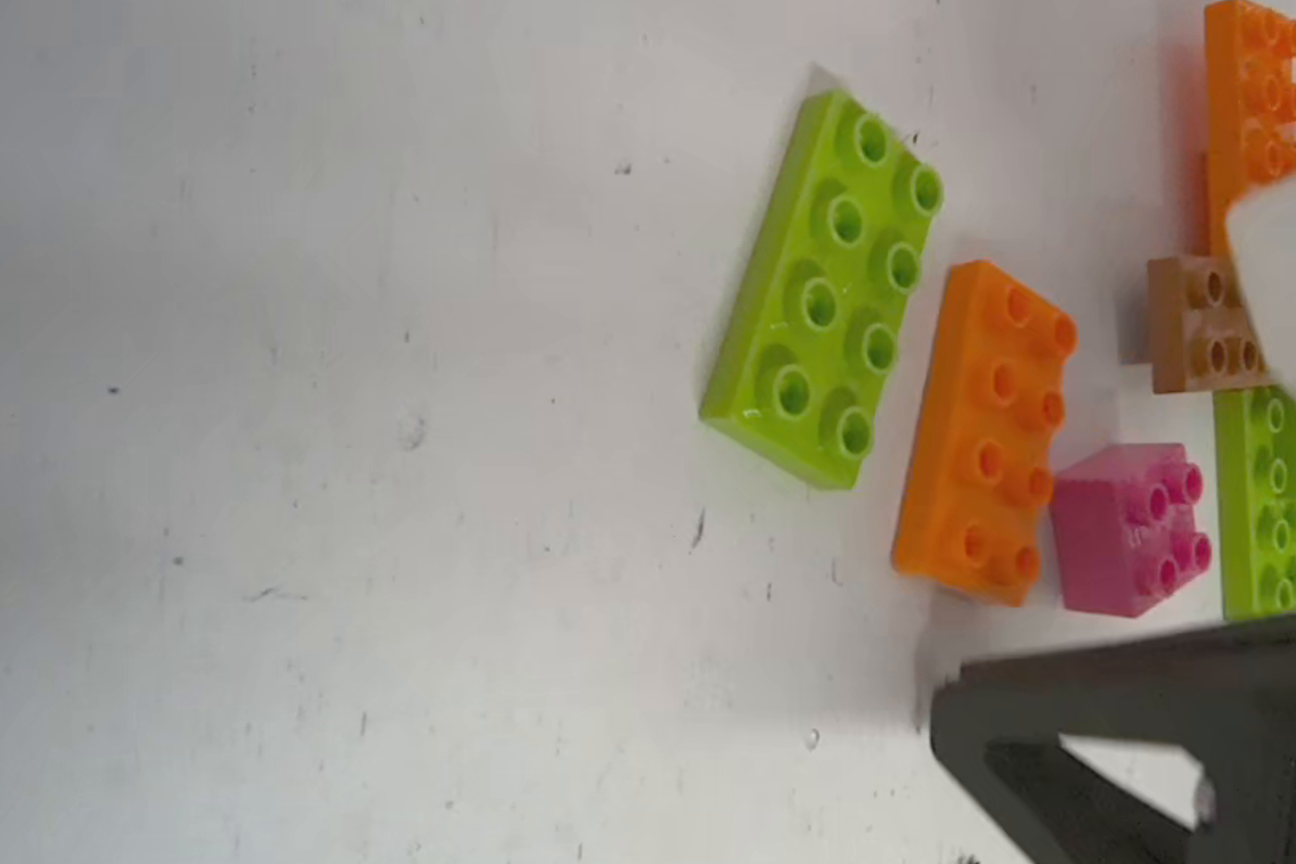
Operator: Guess how far the lime green lego brick at [837, 255] is from the lens. Measure in millimetres.
Robot: 200 mm
Operator: From where this photo was taken, how far away is the orange brick at [997, 369], in millimetres?
Robot: 228 mm
Operator: Work out how long the lime green lego brick at [837, 255] is. Measure in millimetres.
Robot: 65 mm
